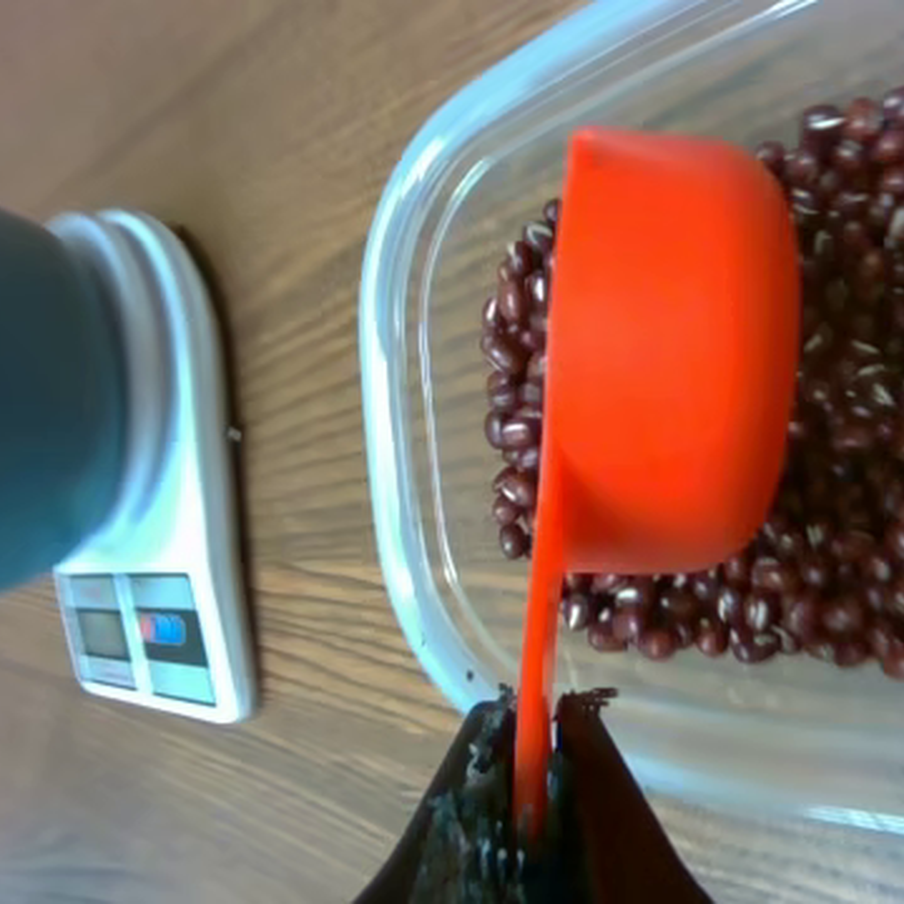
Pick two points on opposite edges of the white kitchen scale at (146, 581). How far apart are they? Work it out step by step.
Actual span ≈ 21.6 cm
Edge pixels: (120, 212), (162, 710)
Apparent span = √((162 − 120)² + (710 − 212)²) = 500 px
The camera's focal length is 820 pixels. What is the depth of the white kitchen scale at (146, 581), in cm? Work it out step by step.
Depth = focal length × actual span / apparent span = 820 × 21.6 / 500 = 35.4 cm
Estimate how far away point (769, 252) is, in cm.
10.6
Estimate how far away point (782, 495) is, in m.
0.144
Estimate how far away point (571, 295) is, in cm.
10.1
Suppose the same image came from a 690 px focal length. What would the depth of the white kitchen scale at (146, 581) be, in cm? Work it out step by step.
Depth = focal length × actual span / apparent span = 690 × 21.6 / 500 = 29.8 cm
